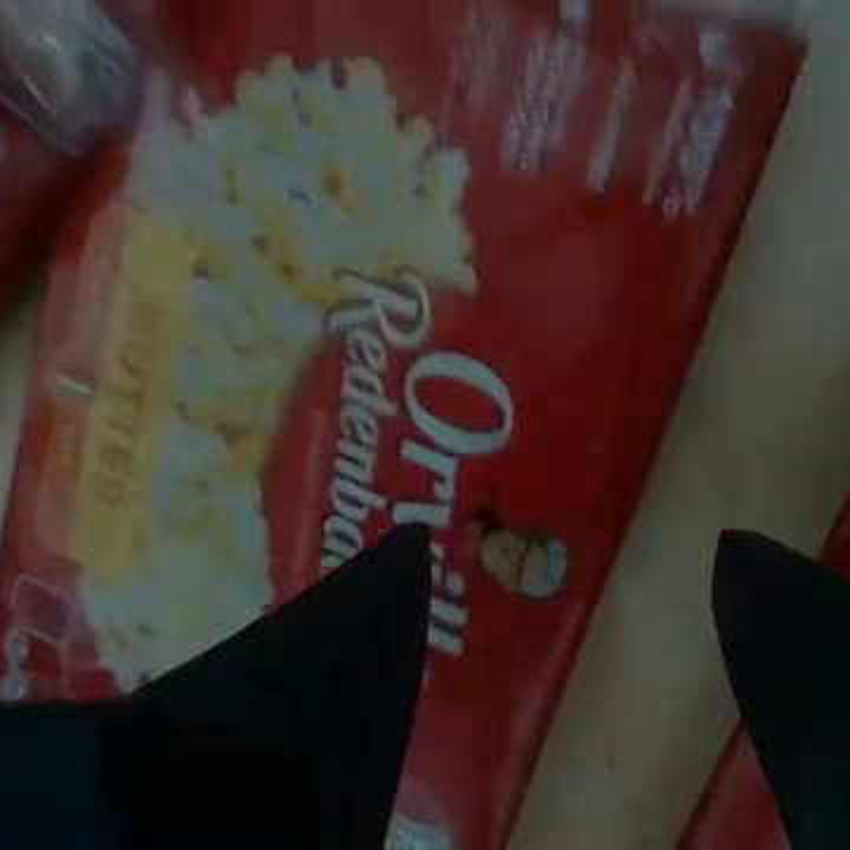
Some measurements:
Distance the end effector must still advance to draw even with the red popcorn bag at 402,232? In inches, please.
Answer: 0.5 in
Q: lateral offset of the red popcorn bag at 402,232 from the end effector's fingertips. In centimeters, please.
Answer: 2.6 cm left
